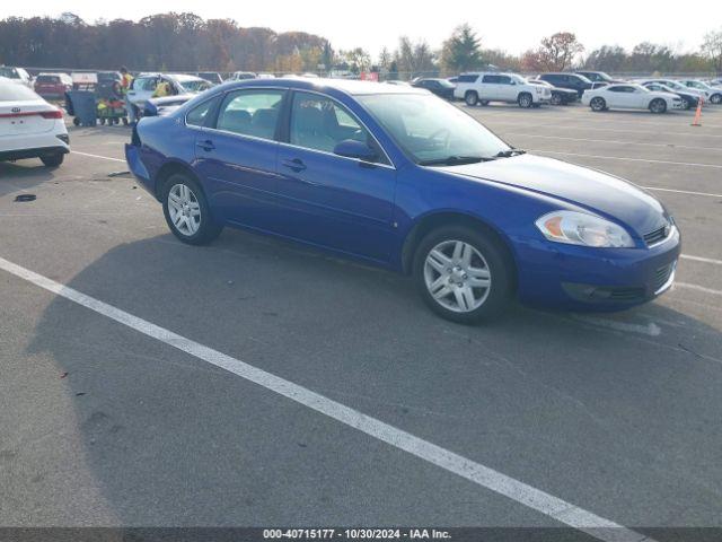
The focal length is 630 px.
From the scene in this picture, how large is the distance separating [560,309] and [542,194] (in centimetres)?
79

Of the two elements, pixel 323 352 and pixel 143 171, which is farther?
pixel 143 171

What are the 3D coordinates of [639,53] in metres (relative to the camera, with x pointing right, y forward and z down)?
(32.90, 75.12, -25.69)

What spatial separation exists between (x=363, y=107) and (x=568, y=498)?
3.31 m

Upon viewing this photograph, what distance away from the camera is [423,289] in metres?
4.73

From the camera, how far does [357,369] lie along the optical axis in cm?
392

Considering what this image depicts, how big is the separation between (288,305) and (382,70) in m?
62.9

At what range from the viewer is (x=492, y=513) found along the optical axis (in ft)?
8.77

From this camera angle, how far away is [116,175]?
10.7 m

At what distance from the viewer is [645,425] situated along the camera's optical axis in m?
3.34

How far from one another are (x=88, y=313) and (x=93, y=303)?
220mm

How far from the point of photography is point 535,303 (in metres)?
4.34

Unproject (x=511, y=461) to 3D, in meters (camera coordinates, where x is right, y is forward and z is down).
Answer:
(0.72, 3.02, 0.91)

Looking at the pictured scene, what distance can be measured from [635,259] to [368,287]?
7.08ft

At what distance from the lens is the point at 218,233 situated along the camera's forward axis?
647 cm

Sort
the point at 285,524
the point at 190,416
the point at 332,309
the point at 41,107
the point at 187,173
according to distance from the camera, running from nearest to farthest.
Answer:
the point at 285,524
the point at 190,416
the point at 332,309
the point at 187,173
the point at 41,107

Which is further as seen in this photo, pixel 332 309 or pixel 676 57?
pixel 676 57

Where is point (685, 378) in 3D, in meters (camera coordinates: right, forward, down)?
(1.97, 3.85, 0.65)

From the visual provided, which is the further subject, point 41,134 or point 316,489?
point 41,134

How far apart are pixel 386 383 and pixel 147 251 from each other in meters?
3.60

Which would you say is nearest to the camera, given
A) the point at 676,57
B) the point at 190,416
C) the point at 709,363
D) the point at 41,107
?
the point at 190,416

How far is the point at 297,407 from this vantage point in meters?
3.48

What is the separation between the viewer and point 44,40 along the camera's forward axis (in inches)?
2958
